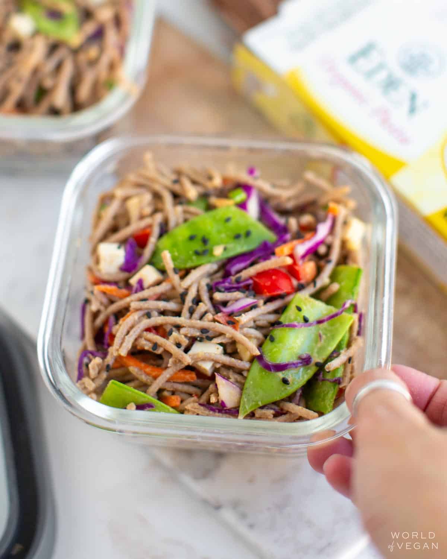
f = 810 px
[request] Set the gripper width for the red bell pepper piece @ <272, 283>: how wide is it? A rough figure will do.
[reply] 0.01 meters
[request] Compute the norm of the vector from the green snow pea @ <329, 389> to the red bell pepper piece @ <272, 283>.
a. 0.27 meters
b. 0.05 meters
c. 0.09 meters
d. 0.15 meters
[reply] b.
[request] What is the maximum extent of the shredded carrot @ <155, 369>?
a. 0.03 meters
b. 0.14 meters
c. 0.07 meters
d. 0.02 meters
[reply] a.
